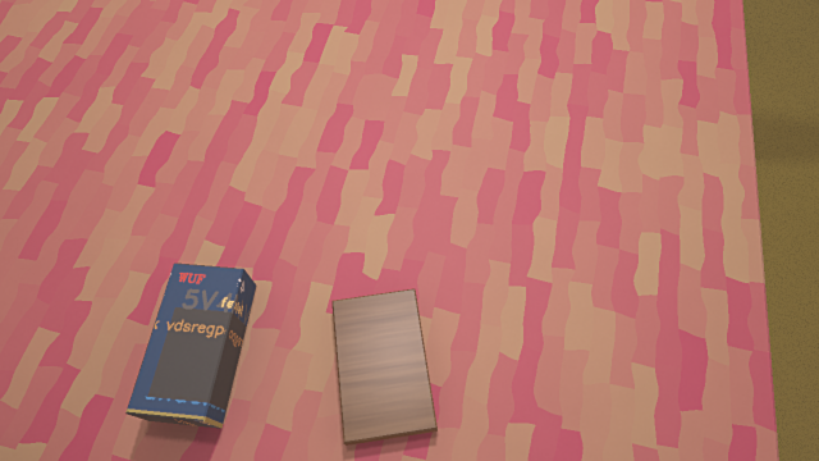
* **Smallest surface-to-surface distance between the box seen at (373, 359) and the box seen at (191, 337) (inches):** 1.7 inches
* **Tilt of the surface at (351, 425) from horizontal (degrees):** 1°
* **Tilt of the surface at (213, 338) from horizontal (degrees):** 0°
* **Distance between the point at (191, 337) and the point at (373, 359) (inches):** 3.3 inches
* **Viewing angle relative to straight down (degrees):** 27°
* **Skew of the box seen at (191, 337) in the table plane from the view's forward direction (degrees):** 9°
